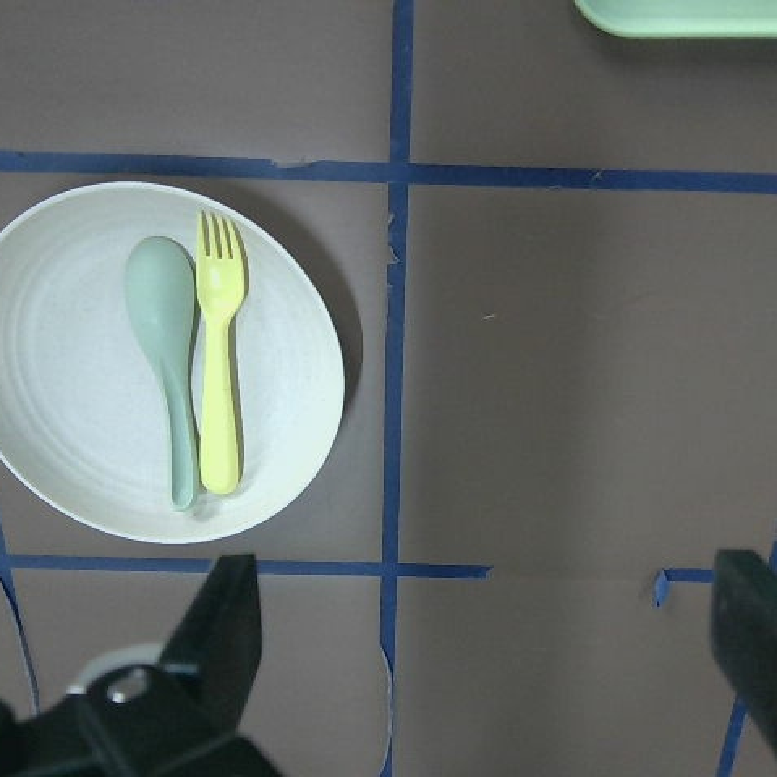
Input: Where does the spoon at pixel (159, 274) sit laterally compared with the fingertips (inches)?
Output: 6.1 in to the left
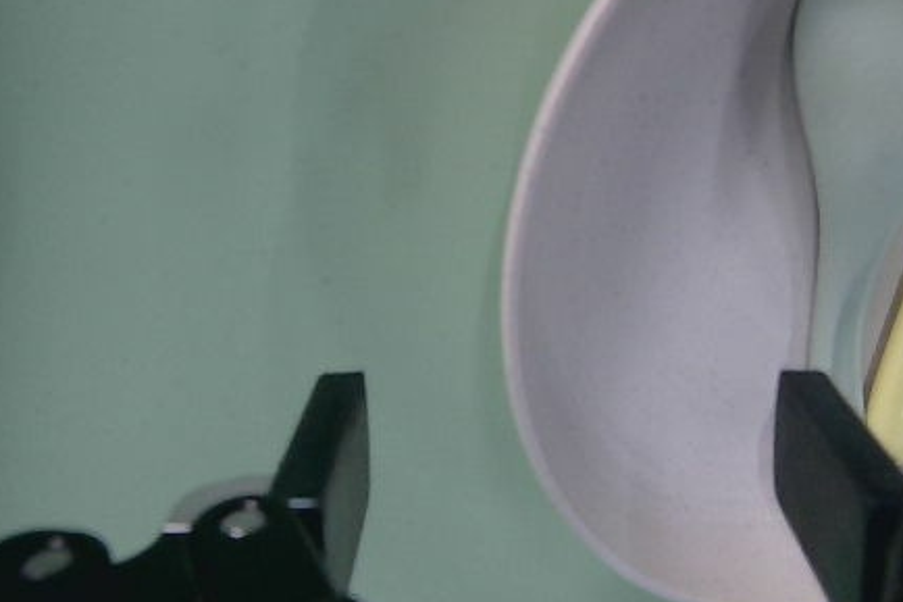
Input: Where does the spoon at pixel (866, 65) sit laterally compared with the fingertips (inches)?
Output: 2.6 in to the right
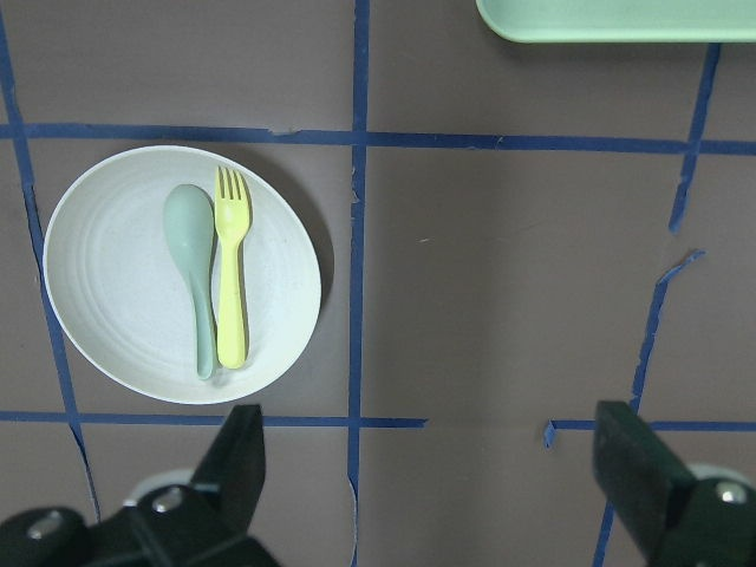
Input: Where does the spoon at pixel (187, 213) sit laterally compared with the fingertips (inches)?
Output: 6.3 in to the left
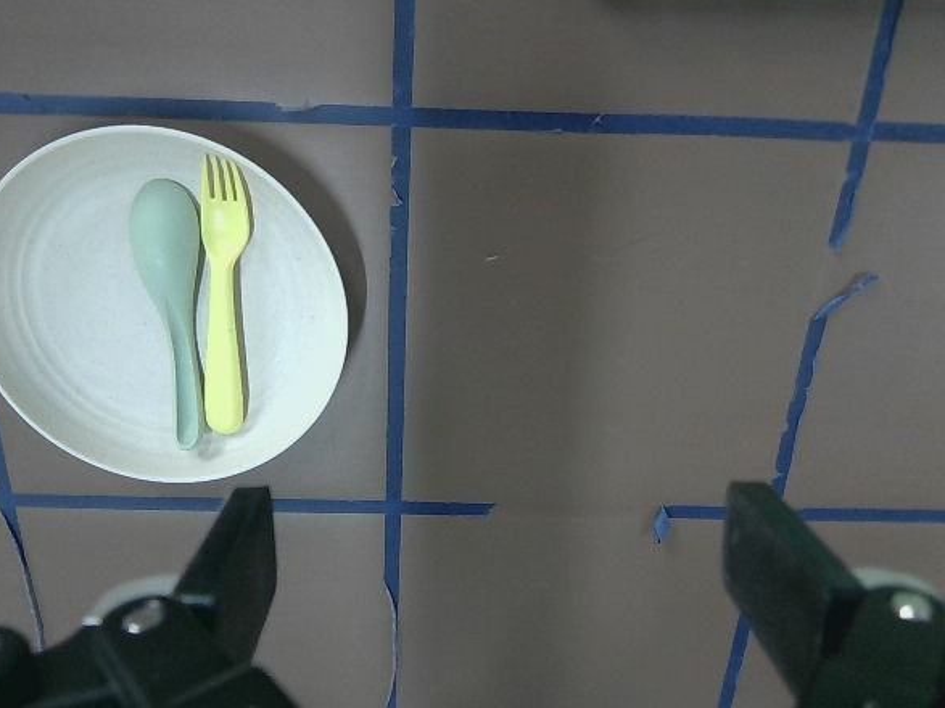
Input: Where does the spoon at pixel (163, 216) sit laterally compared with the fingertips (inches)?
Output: 6.4 in to the left
